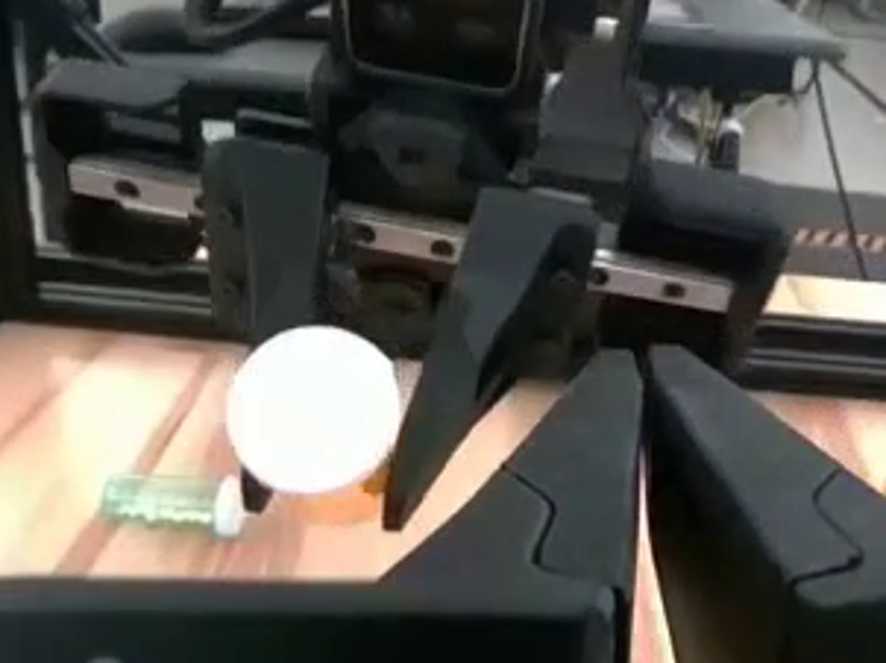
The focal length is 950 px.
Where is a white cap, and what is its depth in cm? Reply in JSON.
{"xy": [315, 403], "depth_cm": 14.4}
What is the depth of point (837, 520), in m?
0.065
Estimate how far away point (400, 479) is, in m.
0.183
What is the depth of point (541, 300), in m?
0.222
